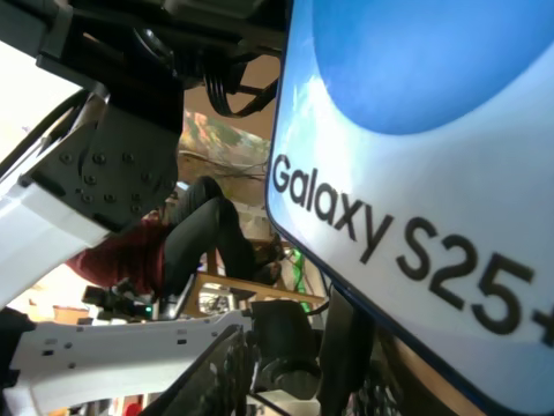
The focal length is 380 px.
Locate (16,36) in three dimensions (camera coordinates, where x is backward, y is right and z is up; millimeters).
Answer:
(-170, -113, 75)

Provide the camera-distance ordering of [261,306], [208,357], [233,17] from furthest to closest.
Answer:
[261,306], [233,17], [208,357]

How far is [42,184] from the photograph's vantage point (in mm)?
203

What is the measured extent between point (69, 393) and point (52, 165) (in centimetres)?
21.8

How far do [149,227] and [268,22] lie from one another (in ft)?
6.085

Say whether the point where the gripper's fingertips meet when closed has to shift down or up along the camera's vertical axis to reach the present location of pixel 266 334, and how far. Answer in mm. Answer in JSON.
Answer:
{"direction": "down", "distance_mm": 87}

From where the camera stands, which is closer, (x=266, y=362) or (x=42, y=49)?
(x=42, y=49)

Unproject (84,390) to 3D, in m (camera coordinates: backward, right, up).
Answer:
(-0.320, -0.158, -0.151)

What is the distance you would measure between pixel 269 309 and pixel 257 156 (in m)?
2.802

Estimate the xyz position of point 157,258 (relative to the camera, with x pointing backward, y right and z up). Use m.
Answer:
(-1.780, -0.548, -0.233)

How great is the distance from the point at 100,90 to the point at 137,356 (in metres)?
0.238

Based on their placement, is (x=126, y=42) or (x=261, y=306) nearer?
(x=126, y=42)

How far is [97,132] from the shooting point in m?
0.189

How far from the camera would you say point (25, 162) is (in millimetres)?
213

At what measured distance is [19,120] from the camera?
2386mm

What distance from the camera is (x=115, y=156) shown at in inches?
7.76

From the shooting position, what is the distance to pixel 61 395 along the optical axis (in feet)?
1.037

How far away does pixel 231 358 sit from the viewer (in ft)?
0.269

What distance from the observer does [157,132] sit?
193mm

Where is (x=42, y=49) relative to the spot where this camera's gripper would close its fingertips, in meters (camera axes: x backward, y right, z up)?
(-0.077, -0.110, 0.104)

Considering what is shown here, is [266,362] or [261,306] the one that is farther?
[261,306]

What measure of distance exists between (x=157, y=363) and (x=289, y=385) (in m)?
0.123

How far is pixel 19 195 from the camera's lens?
207 millimetres

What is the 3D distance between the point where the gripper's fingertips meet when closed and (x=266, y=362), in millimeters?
282

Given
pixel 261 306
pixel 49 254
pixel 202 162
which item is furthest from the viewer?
pixel 202 162

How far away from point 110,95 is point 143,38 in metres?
0.031

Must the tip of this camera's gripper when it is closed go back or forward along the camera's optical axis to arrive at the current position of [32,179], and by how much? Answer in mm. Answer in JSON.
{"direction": "forward", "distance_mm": 106}
